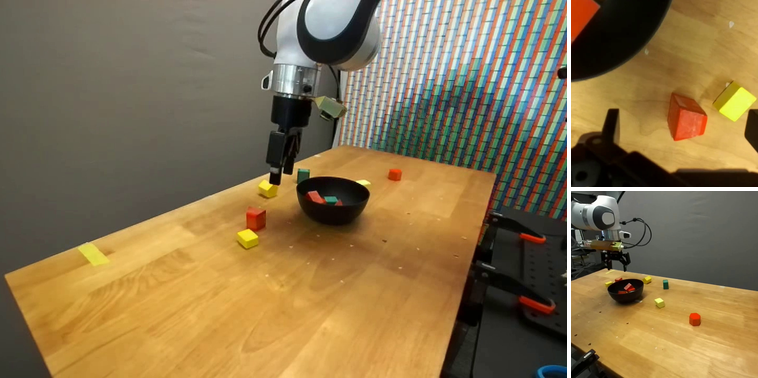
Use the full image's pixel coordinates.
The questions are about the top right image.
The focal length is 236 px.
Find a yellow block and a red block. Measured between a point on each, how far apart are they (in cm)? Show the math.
Yellow block: pixel (735, 102), depth: about 26.5 cm
Red block: pixel (688, 119), depth: about 24.2 cm
Difference across the image: about 6.0 cm
Depth difference = 26.5 - 24.2 = 2.3 cm
Distance = sqrt(difference across the image^2 + depth difference^2) = sqrt(6.0^2 + 2.3^2) = 6.4 cm
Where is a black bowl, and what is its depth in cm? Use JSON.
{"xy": [626, 28], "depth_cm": 20.0}
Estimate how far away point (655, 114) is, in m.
0.28
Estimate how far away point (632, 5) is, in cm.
20.3
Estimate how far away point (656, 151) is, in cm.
30.6
